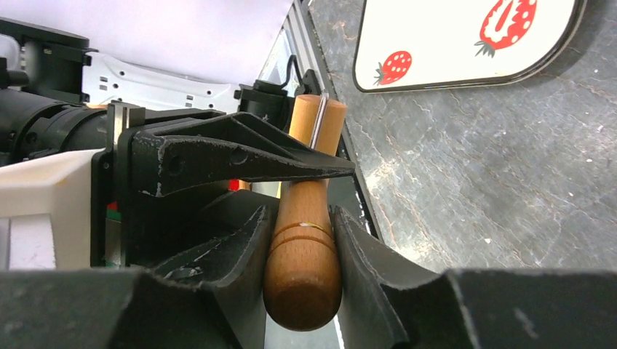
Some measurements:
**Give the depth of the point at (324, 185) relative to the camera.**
Estimated at 18.3 centimetres.

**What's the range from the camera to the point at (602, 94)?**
Close to 21.4 centimetres.

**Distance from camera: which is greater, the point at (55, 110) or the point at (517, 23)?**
Looks like the point at (517, 23).

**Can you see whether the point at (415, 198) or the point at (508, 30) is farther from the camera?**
My answer is the point at (415, 198).

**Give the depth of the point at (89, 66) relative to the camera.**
Depth: 38.4 centimetres.

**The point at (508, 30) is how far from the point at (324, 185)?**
22.8 centimetres or so.

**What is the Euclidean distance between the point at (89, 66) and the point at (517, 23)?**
roughly 46.2 centimetres

